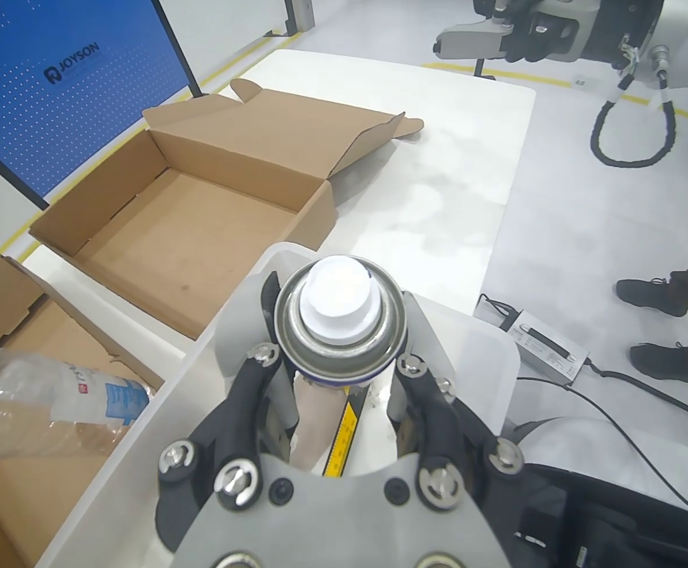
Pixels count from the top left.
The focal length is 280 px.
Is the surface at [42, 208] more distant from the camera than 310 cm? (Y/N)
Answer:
N
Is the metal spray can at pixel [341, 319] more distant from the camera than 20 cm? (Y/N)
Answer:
N
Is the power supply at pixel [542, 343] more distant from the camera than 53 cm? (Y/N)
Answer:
Y
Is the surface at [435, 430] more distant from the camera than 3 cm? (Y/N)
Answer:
Y
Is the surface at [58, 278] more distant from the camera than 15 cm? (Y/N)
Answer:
Y
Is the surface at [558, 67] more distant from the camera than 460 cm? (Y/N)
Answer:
N
